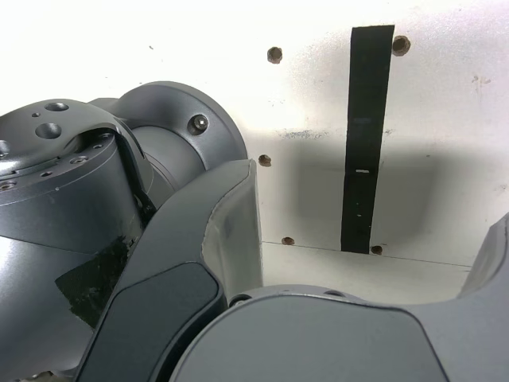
<question>For a 30mm opening, is the narrow black tape strip narrow enough?</question>
<answer>yes</answer>
<question>Depth reading at the narrow black tape strip? Measure in mm.</question>
<answer>The picture puts the narrow black tape strip at a depth of 182mm.</answer>
